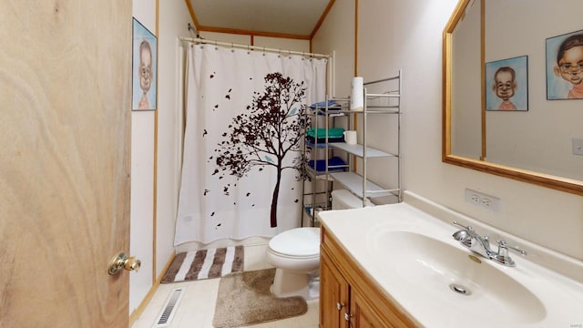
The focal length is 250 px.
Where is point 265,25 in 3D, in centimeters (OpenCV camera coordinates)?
(-30, -163, 291)

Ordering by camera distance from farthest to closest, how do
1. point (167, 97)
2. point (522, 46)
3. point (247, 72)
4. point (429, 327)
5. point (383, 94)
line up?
point (247, 72) → point (167, 97) → point (383, 94) → point (522, 46) → point (429, 327)

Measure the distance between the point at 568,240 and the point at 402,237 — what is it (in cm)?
49

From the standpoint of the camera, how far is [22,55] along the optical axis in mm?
399

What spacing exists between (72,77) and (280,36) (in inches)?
121

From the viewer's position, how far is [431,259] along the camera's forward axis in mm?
999

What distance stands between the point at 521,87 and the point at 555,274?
2.02 ft

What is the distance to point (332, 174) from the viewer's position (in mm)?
2064

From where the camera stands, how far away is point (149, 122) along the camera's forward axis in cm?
167

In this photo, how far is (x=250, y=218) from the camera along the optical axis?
2.55 meters

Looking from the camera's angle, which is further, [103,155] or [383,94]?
[383,94]

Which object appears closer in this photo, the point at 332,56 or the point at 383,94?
the point at 383,94

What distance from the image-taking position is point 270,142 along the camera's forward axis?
8.16 ft

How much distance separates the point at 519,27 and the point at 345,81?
145cm

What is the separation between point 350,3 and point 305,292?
2.32 meters

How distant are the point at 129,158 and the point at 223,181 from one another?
1.70 metres

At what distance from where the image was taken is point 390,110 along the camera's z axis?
1574mm

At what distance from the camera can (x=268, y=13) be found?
262 cm

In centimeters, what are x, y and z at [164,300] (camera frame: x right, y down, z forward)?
(-90, 96, 175)

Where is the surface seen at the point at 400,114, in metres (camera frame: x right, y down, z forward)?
(0.65, -0.30, 1.48)

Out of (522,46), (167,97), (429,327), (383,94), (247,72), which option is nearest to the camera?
(429,327)

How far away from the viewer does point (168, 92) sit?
2.04 metres

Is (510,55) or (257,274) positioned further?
(257,274)
